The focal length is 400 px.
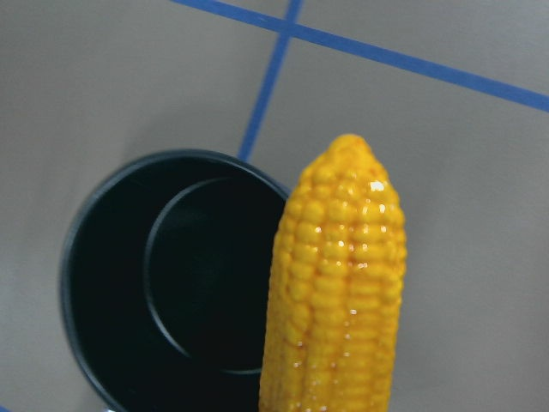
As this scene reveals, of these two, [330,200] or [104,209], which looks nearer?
[330,200]

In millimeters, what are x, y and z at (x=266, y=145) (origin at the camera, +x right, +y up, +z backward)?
(-6, 46, -308)

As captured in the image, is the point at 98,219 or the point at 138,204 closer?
the point at 98,219

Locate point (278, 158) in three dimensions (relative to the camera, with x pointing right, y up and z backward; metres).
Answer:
(0.003, 0.036, -0.306)

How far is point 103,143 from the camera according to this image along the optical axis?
1.110 feet

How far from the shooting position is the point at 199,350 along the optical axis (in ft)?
1.028

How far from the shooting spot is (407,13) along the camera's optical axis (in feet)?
0.935

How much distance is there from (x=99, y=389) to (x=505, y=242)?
0.926 feet

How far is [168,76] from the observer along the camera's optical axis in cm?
32.5

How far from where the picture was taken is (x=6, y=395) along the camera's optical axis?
364mm

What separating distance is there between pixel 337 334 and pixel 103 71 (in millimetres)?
316

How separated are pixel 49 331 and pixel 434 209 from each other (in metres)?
0.341

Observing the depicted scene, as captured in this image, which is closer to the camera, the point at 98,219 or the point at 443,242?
the point at 98,219

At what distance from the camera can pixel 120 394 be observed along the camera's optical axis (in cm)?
25.0

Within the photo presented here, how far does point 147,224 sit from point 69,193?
3.47 inches

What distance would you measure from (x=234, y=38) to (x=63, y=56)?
157mm

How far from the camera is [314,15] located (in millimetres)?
299

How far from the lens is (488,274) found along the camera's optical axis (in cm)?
27.5

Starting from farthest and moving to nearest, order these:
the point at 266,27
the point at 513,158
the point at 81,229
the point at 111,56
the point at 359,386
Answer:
the point at 111,56
the point at 266,27
the point at 513,158
the point at 81,229
the point at 359,386

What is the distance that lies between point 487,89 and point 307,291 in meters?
0.236

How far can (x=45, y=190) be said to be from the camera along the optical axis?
351 mm

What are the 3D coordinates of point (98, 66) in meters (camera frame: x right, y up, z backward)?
(-0.151, 0.118, -0.339)

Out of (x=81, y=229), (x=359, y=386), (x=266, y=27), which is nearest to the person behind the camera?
(x=359, y=386)
